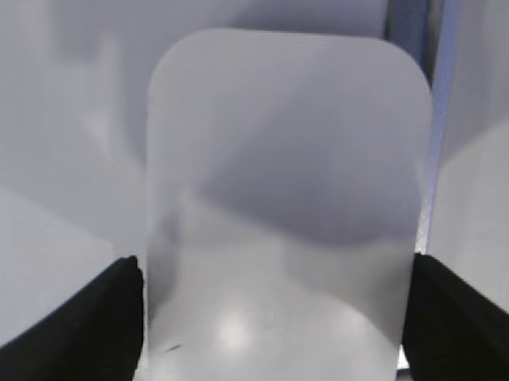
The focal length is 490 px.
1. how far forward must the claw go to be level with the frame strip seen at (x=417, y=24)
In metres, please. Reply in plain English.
The approach depth from the fingertips to the frame strip seen at (x=417, y=24) is about 0.031 metres.
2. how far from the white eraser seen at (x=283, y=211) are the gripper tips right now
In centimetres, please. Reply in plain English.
The separation between the fingertips and the white eraser seen at (x=283, y=211) measures 2.5 centimetres.
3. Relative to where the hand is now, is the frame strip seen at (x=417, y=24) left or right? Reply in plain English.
With respect to the fingers, the frame strip seen at (x=417, y=24) is located on the right.
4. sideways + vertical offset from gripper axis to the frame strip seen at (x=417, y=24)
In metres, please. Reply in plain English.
The in-plane displacement from the gripper axis to the frame strip seen at (x=417, y=24) amounts to 0.039 metres to the right and 0.058 metres up.
